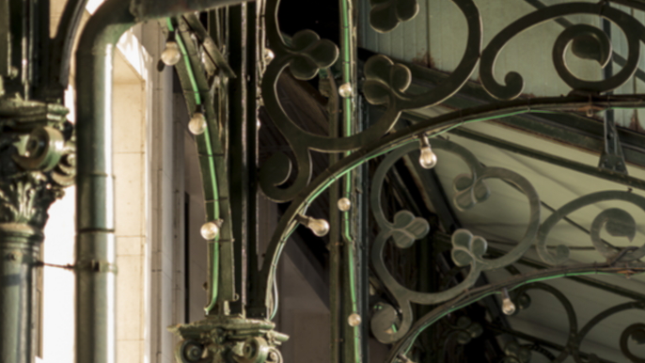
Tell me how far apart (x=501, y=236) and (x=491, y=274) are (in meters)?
1.54

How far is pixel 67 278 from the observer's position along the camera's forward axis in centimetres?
825

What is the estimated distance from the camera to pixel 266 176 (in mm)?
6613

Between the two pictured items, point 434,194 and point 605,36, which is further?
point 434,194

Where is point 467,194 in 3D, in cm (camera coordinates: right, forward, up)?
(83, 837, -7)

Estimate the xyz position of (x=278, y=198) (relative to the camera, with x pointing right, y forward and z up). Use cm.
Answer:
(-19, 652, -8)

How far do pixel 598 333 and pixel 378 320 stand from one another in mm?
6710

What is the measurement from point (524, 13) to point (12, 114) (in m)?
5.75

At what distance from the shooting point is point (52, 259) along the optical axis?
814 centimetres

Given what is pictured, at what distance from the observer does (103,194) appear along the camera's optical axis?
13.4 feet

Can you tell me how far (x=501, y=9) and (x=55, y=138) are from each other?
567 cm

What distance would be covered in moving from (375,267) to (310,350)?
21.0 ft

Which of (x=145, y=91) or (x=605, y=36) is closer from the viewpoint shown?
(x=605, y=36)

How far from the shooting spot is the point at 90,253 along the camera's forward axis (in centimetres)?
409

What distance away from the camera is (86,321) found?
4058 millimetres

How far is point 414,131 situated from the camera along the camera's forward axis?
21.4 feet

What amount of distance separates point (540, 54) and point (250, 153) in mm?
3503

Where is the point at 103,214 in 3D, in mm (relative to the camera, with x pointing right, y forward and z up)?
(-608, 4111, -93)

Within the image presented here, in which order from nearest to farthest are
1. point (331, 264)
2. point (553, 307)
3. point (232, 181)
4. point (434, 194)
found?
point (232, 181)
point (331, 264)
point (434, 194)
point (553, 307)

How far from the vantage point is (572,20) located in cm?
937

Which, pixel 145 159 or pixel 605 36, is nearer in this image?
pixel 605 36

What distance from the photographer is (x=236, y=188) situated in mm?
6375

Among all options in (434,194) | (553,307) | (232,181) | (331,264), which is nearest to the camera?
(232,181)
